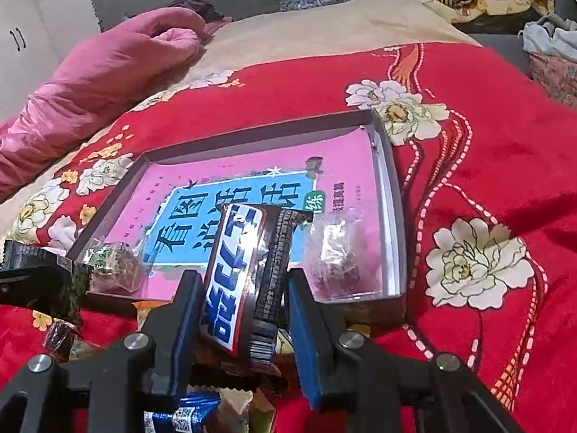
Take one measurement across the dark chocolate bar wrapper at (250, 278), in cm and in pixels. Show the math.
Physical size ≈ 2.9 cm
Edge pixels: (207, 266), (283, 288)
Size in pixels = sqrt((283 - 207)^2 + (288 - 266)^2) = 79 px
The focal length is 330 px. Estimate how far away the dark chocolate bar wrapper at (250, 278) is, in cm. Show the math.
Depth = focal length * physical size / size in pixels = 330 * 2.9 / 79 = 12.1 cm
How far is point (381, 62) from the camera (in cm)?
50.3
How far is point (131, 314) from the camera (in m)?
0.233
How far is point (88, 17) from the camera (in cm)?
222.9
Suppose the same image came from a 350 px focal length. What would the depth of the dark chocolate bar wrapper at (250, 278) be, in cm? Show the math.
Depth = focal length * physical size / size in pixels = 350 * 2.9 / 79 = 12.8 cm
